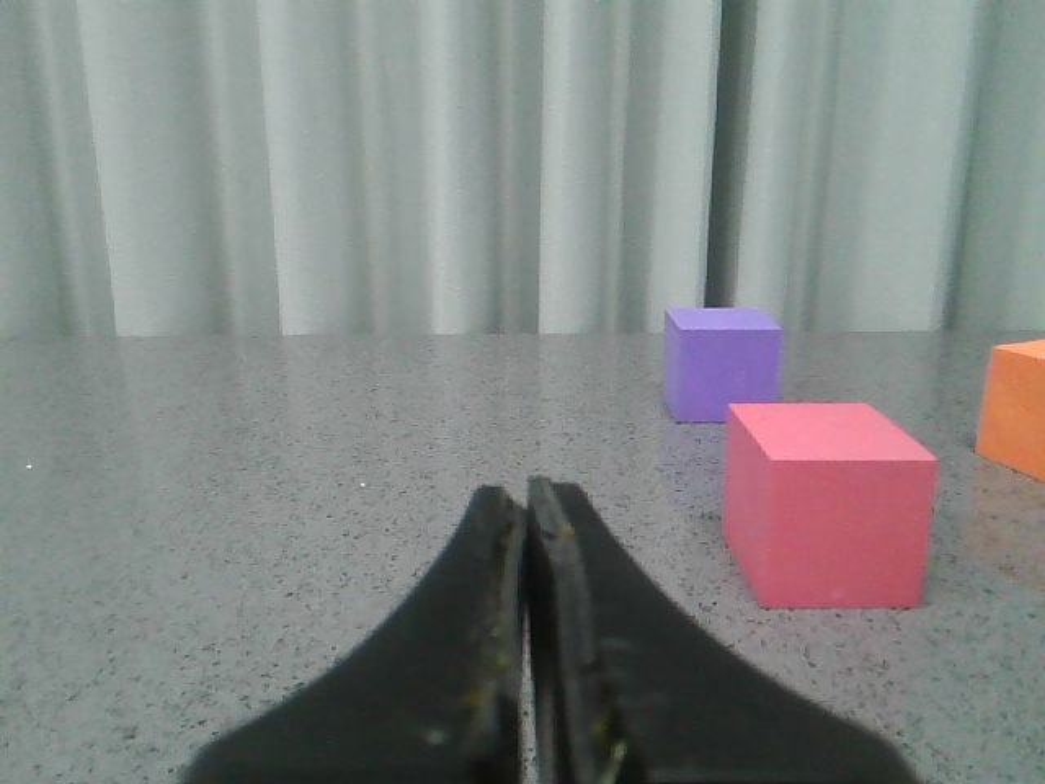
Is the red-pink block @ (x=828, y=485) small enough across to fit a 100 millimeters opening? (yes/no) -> yes
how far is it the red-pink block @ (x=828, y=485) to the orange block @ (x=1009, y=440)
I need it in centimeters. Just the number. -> 20.1
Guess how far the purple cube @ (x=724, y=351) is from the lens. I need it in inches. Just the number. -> 19.0
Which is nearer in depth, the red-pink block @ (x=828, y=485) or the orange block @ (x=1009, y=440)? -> red-pink block
